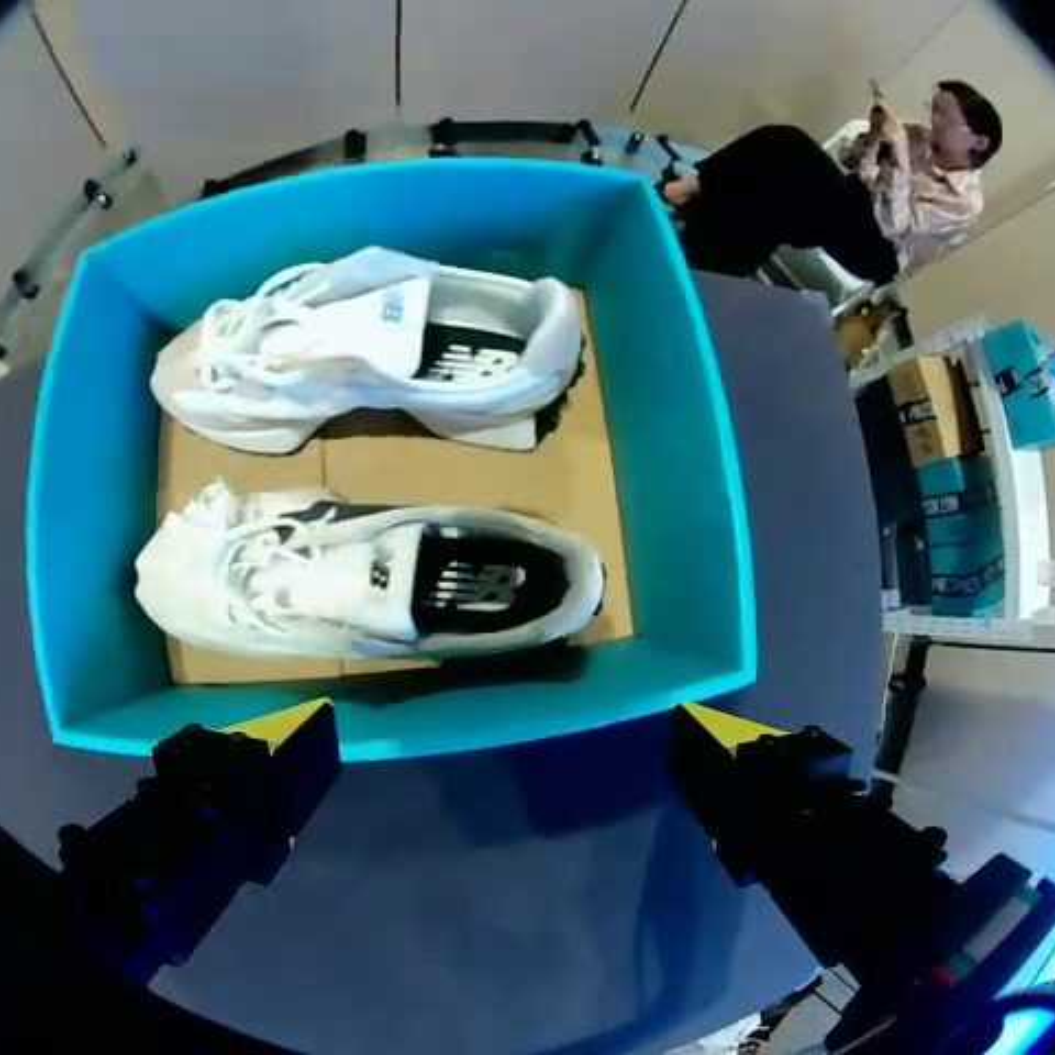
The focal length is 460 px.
Question: In a horizontally flipped copy of this image, which side of the shoebox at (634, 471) would the white shoe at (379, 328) be on, right or left?
(a) right
(b) left
Answer: (a) right

Question: From the camera's view, the shoebox is not on which side of the white shoe: right or left?
(a) left
(b) right
Answer: (a) left

Question: A curtain is lowered over the photo from its top edge. Which of the insole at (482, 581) or the white shoe gets covered first?
(a) the insole
(b) the white shoe
Answer: (b) the white shoe

